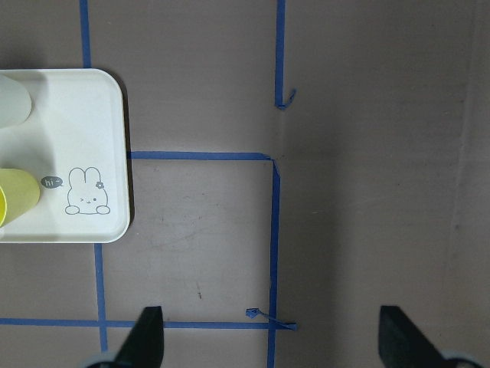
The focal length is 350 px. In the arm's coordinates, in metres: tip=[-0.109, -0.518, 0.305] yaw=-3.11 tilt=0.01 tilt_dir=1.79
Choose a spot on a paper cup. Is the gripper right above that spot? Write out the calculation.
Paper cup: pixel (19, 187)
Going straight down, the gripper lands at: (257, 199)
Error right in the picture ~ -0.282 m
Error up in the picture ~ 0.029 m
Picture right, in the arm's axes = (cos(yaw), sin(yaw)) = (cos(-3.11), sin(-3.11)) = (-1.000, -0.032)
Picture up, in the arm's axes = (-sin(yaw), cos(yaw)) = (0.032, -1.000)
Move = error right * picture right + error up * picture up = -0.282 * (-1.000, -0.032) + 0.029 * (0.032, -1.000) = (0.283, -0.020) m
New position = tip + move = (-0.109, -0.518) + (0.283, -0.020) = (0.174, -0.538) m
Distance to move = sqrt(0.283**2 + (-0.020)**2) = 0.284 m
Lined up (within 0.02 m)? 0.284 >= 0.02, so no
